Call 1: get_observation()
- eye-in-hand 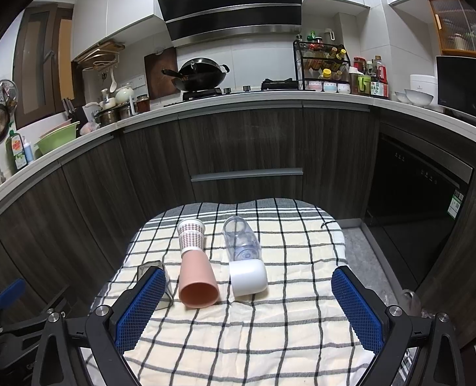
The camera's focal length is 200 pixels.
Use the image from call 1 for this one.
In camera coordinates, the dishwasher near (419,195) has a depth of 53.7 cm.
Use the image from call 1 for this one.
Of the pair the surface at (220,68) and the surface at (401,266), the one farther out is the surface at (220,68).
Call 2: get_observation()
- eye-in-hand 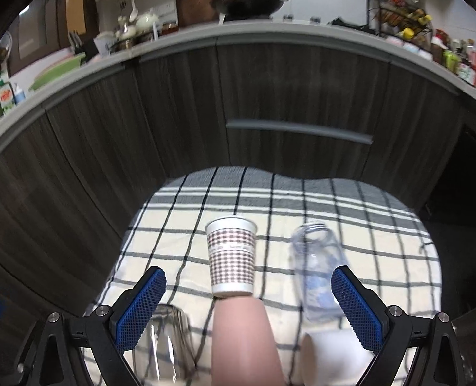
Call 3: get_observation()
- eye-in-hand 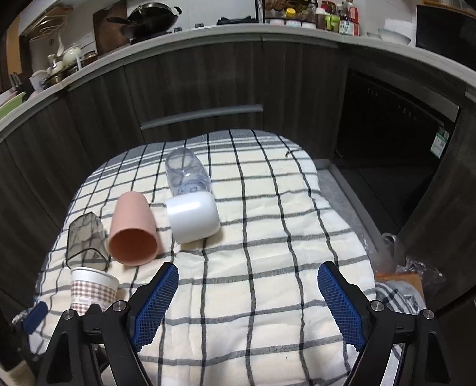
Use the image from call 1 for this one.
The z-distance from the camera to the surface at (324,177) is 99.6 cm.
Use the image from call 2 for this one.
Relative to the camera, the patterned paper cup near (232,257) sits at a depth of 22.8 cm.
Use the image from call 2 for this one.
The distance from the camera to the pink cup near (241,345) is 14.6 cm.
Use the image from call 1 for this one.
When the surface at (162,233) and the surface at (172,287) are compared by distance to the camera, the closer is the surface at (172,287).
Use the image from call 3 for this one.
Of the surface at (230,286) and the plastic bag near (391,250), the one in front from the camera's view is the surface at (230,286).
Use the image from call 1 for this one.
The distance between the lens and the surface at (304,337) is 25.2 cm.
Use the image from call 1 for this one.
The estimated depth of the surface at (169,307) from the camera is 33.6 cm.
